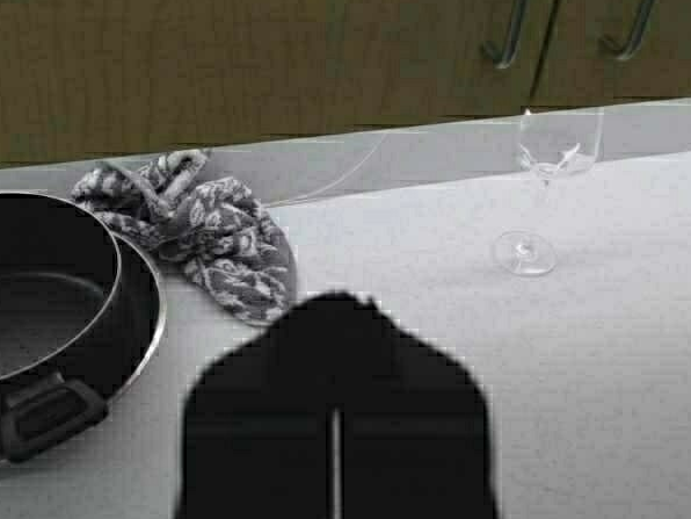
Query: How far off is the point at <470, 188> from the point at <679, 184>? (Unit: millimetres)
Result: 270 millimeters
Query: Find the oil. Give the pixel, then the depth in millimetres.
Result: This photo doesn't show any oil.
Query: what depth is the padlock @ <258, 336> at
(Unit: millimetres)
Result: I can't spot any padlock.
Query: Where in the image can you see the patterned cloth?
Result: <205, 236>
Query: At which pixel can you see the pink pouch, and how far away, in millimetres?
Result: The camera can't see the pink pouch from here.
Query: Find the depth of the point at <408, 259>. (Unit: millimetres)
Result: 835 millimeters
